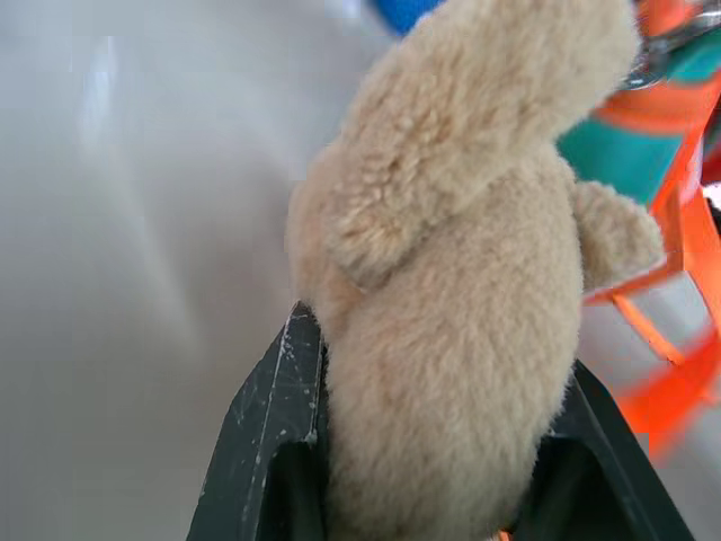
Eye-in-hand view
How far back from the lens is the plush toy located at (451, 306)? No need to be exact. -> About 6 centimetres from the camera.
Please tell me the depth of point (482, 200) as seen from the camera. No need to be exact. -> Roughly 6 centimetres.
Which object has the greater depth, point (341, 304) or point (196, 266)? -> That's point (196, 266).
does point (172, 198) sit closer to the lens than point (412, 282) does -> No
